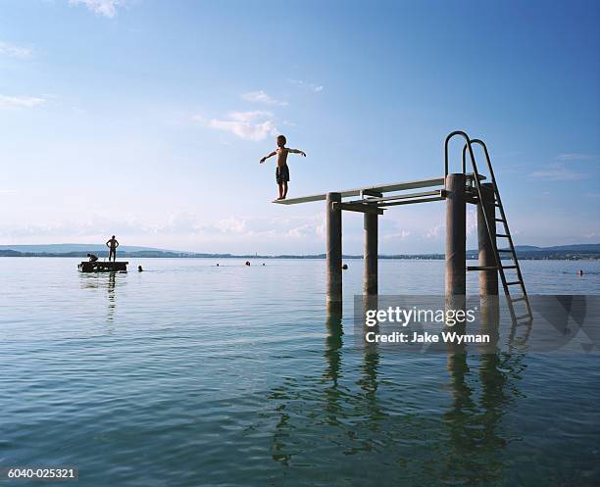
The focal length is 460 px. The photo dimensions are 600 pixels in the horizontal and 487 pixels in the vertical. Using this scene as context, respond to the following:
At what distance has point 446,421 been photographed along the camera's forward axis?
7.40 m

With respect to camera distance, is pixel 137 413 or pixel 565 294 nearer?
pixel 137 413

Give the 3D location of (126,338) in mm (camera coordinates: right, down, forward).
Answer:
(-5926, 3257, 15859)

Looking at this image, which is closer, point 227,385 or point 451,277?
point 227,385

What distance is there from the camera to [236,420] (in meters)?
7.57

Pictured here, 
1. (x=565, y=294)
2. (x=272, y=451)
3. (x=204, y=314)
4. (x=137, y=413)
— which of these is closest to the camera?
(x=272, y=451)

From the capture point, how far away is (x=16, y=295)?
34.1 metres

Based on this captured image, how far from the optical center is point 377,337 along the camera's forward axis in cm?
1581

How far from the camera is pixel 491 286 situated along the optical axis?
1508 cm

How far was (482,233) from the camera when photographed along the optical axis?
14.8 metres

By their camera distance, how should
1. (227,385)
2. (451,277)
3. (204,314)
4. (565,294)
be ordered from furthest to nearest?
1. (565,294)
2. (204,314)
3. (451,277)
4. (227,385)

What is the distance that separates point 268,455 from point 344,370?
4.98 meters

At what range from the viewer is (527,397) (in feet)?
28.7

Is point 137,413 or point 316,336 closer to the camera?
point 137,413

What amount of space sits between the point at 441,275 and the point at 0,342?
224 ft

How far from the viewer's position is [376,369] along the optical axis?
11047mm

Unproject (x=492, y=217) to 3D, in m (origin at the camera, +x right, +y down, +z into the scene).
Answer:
(5.95, -0.82, 14.30)

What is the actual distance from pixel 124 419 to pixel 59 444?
1127 mm

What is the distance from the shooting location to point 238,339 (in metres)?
15.8

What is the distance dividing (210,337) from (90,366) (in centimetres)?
513

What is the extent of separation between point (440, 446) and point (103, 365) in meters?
8.69

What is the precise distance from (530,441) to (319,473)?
3205 millimetres

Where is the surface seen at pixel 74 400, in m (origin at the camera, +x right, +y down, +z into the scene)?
(-4.26, 2.96, 8.73)
